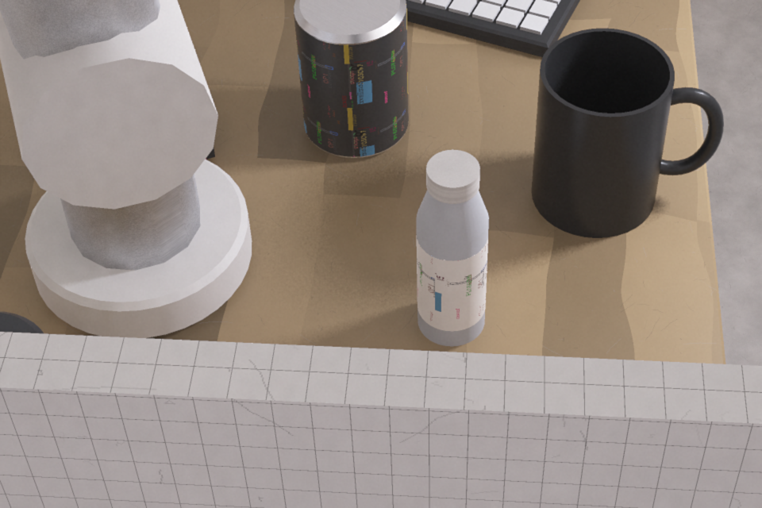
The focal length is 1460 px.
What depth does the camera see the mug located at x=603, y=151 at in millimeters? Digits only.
899
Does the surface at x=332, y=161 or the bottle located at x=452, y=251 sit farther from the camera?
surface at x=332, y=161
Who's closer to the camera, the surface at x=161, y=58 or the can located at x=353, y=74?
surface at x=161, y=58
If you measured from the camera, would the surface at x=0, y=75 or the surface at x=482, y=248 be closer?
surface at x=482, y=248
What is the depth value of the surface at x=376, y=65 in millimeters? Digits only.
951
